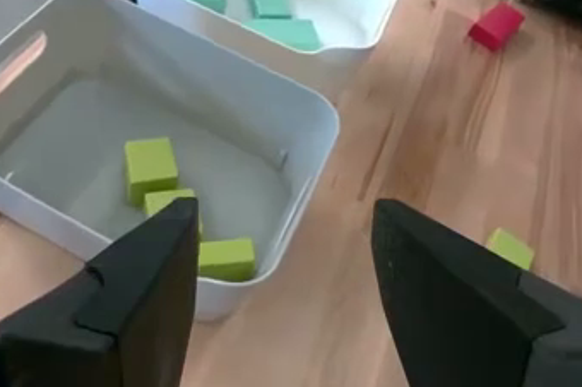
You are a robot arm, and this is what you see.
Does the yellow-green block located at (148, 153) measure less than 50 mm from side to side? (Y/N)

Y.

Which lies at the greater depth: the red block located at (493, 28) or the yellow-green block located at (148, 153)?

The red block.

